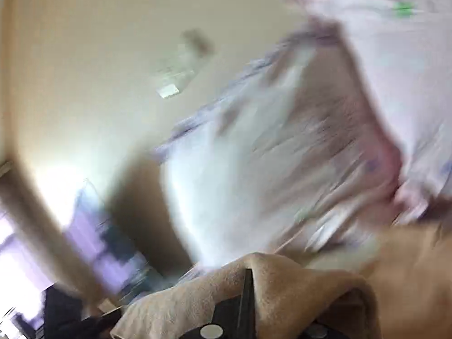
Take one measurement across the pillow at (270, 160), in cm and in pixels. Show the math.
Actual size ≈ 30.1 cm
Endpoints: (233, 88), (317, 249)
Apparent size = √((317 − 233)² + (249 − 88)²) = 182 px
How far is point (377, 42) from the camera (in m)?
0.28
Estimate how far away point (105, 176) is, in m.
1.08
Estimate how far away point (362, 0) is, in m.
0.27
